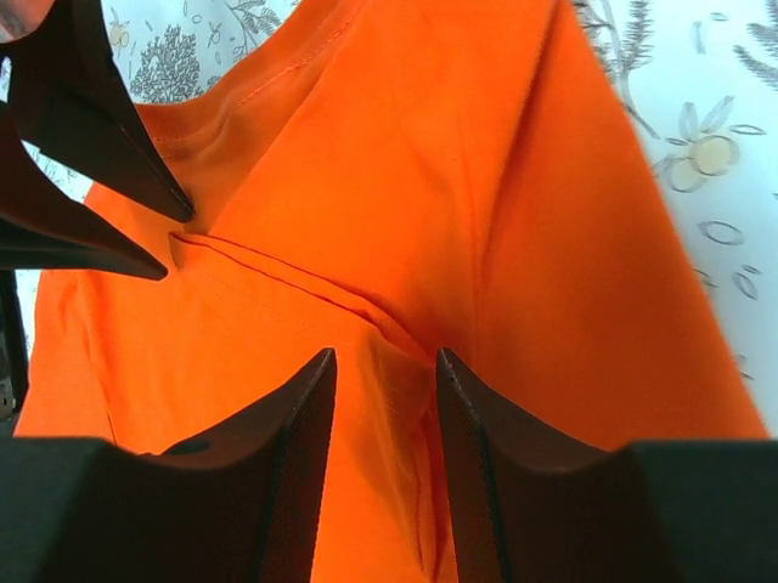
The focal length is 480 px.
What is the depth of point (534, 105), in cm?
14.7
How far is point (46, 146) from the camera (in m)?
0.196
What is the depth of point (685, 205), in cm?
13.1
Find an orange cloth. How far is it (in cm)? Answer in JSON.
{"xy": [417, 179], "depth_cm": 16.8}
